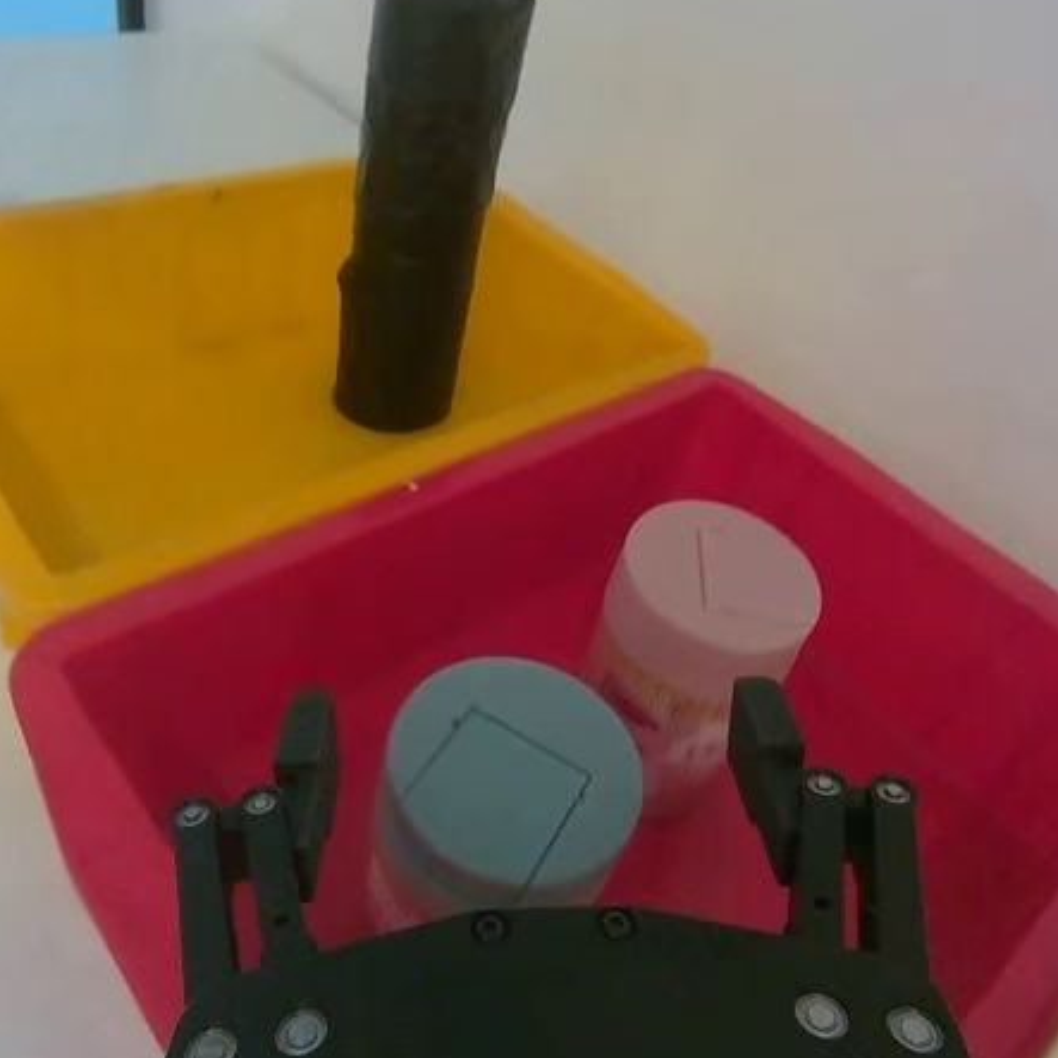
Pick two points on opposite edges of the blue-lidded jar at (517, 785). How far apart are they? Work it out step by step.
Physical size ≈ 4.9 cm
Edge pixels: (385, 785), (643, 785)
Size in the image = 643 - 385 = 258 px
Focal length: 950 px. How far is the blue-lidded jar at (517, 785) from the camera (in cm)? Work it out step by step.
Depth = focal length * physical size / size in the image = 950 * 4.9 / 258 = 18.0 cm
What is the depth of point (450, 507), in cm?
25.8
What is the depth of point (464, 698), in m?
0.187
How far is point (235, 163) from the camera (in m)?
0.528
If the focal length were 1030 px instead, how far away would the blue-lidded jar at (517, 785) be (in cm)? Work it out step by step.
Depth = focal length * physical size / size in the image = 1030 * 4.9 / 258 = 19.6 cm
